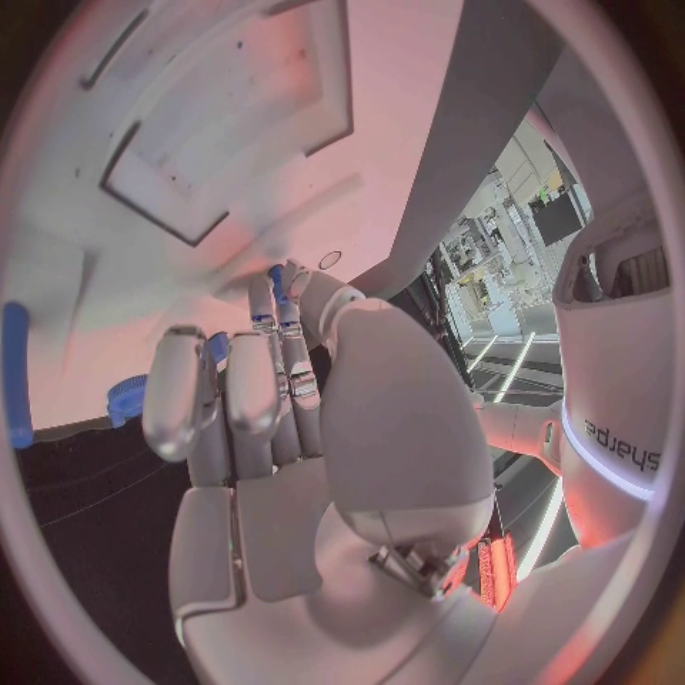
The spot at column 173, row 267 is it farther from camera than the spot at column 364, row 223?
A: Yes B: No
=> B
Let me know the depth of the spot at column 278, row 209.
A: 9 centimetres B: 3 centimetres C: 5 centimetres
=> A
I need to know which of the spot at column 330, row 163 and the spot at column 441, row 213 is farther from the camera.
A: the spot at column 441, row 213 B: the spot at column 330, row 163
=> A
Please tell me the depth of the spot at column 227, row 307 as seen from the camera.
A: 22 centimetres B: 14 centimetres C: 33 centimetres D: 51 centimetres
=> B
